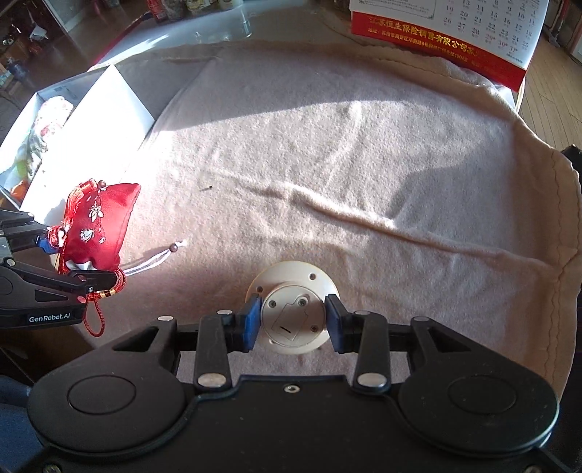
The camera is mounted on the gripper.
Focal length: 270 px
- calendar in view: yep
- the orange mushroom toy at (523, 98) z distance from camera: not visible
